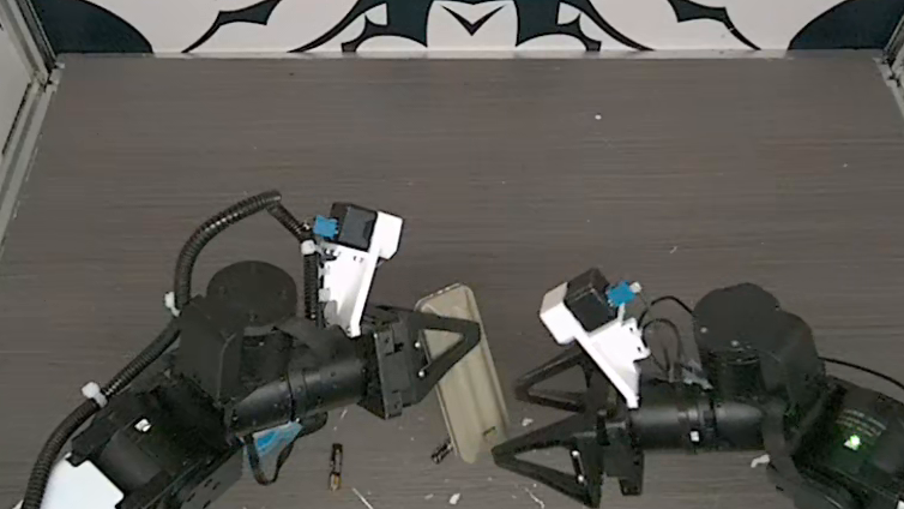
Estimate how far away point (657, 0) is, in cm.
121.3
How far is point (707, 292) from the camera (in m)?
0.60
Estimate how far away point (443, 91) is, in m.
1.23
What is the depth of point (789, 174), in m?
1.13
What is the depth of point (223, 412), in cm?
55.4
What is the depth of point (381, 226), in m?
0.65
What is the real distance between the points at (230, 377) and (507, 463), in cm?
21.8
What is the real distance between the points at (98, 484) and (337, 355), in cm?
17.1
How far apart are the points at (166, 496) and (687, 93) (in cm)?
90.6
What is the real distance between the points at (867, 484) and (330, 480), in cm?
50.1
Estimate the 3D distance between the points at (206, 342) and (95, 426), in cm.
8.9
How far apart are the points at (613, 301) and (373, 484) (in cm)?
37.8
